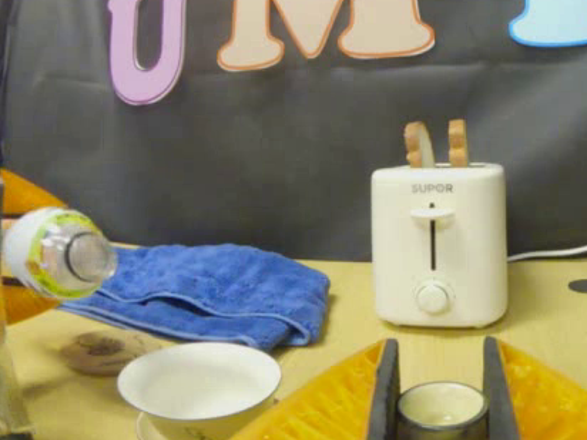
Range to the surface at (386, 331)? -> 46 cm
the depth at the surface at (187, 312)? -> 47 cm
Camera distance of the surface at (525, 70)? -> 65 cm
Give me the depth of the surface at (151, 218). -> 100 cm
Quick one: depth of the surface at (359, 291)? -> 61 cm
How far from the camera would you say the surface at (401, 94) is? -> 74 cm
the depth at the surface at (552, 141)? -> 64 cm
